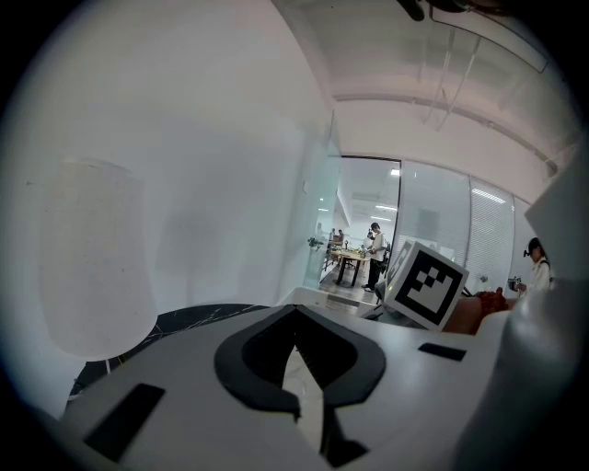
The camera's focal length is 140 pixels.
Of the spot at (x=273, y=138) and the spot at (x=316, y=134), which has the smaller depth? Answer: spot at (x=273, y=138)
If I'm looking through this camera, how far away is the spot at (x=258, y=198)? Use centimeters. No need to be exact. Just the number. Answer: 66
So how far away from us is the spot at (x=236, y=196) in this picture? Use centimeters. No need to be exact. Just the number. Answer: 55
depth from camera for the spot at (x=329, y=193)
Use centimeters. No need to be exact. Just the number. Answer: 154
